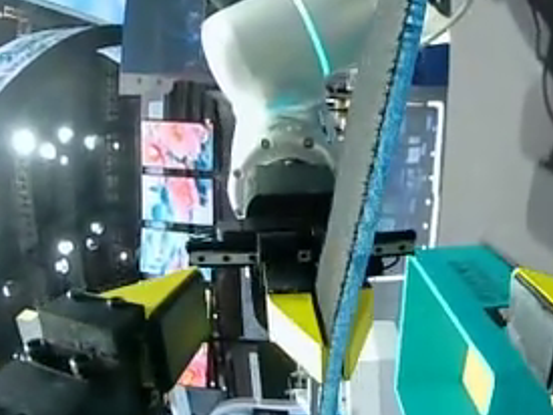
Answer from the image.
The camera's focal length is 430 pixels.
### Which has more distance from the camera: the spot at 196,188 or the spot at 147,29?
The spot at 196,188

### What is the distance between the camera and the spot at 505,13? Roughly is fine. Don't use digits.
Two feet

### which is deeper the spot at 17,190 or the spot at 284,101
The spot at 17,190

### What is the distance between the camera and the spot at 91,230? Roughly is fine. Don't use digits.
Twenty feet

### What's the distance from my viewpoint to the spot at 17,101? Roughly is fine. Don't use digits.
Fourteen feet

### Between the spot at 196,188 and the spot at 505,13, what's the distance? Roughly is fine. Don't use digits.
Twenty feet

